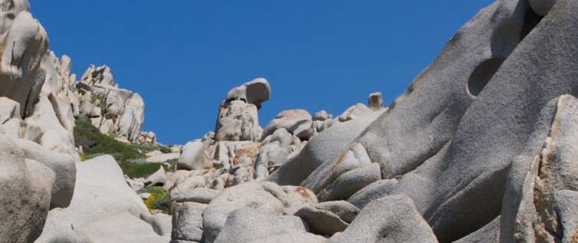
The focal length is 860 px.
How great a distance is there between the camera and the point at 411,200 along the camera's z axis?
589 inches

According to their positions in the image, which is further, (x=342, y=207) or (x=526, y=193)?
(x=342, y=207)

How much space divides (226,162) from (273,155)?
7.18m

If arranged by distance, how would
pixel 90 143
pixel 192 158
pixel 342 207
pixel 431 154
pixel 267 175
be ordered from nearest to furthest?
pixel 342 207 → pixel 431 154 → pixel 267 175 → pixel 192 158 → pixel 90 143

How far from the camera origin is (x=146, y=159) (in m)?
67.5

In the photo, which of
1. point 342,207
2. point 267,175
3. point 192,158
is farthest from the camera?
point 192,158

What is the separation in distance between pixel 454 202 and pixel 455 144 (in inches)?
69.3

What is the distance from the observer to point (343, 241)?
14.5m

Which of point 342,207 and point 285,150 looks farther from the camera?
point 285,150

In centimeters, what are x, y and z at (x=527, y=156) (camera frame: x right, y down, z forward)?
(325, 50, 1228)

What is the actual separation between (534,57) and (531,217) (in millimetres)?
9708

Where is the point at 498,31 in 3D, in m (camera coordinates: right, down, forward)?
(5.22, -2.25, 22.59)

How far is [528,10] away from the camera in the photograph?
22456 millimetres

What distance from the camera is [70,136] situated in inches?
1505

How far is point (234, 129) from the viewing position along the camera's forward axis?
170ft

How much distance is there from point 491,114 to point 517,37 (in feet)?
10.7

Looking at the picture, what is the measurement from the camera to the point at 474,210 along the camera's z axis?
1904 cm

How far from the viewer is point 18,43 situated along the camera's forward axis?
115 ft

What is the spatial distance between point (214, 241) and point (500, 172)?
20.4 feet

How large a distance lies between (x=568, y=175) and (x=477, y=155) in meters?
8.74

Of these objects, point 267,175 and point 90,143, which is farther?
point 90,143

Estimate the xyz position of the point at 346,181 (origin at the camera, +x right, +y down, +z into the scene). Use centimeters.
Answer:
(147, 155, 2246)

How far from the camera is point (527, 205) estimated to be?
35.0 ft
